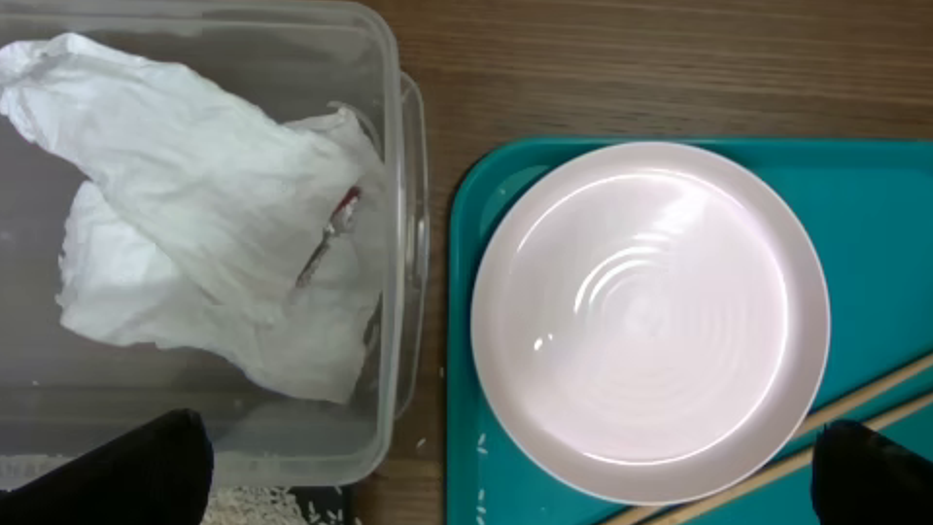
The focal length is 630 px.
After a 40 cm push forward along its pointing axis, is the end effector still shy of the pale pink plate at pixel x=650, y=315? No
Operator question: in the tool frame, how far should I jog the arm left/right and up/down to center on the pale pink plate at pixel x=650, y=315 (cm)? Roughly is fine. Right by 7 cm, then down by 12 cm
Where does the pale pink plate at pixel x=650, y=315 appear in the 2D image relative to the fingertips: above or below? Above
